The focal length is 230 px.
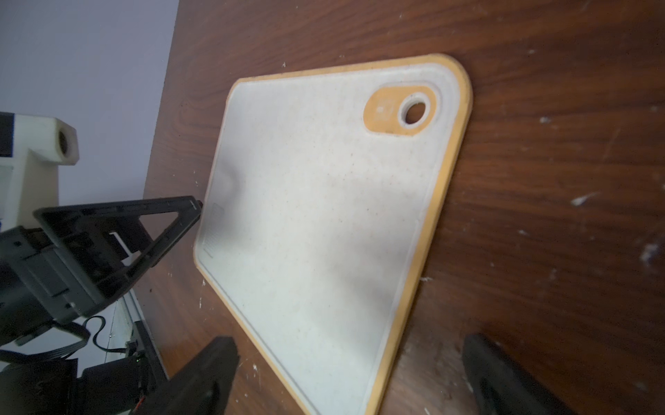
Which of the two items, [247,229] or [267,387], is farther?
[247,229]

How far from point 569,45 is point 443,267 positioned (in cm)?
9.2

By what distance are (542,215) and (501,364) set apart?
2.01 inches

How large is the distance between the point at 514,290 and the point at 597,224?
0.03 m

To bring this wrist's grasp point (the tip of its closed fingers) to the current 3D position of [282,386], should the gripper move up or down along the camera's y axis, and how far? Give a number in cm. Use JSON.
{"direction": "down", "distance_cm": 6.6}

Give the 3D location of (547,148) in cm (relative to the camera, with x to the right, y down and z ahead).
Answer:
(7.8, -2.1, 8.7)

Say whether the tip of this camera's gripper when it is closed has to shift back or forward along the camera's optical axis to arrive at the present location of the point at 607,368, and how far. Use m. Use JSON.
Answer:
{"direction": "back", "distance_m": 0.024}

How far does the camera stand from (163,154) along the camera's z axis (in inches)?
17.87

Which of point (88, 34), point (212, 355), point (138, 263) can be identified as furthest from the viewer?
point (88, 34)

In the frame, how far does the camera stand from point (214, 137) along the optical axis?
29.1cm

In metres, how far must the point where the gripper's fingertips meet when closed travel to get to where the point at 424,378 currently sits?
0.04

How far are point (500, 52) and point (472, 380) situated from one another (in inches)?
4.88

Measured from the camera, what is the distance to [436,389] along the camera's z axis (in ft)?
0.33

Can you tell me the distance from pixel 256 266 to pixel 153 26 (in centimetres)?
64.3

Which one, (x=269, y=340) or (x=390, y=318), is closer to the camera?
(x=390, y=318)

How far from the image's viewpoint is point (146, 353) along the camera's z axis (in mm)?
340

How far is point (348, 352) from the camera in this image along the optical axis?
0.13m

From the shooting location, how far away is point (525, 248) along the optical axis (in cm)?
8.6

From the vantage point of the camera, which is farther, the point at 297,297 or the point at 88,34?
the point at 88,34

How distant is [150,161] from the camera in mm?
535

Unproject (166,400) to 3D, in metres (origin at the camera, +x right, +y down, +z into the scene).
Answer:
(-0.048, 0.050, 0.065)

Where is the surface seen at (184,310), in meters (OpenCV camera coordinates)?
(-0.190, 0.118, 0.288)

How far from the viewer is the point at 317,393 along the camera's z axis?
0.14m

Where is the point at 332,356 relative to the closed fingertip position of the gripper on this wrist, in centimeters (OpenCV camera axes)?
(-0.4, 3.0, 4.0)

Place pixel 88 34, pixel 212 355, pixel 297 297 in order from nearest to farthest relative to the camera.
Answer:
pixel 212 355 < pixel 297 297 < pixel 88 34

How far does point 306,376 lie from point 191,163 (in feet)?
1.03

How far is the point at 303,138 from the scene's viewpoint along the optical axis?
0.573 ft
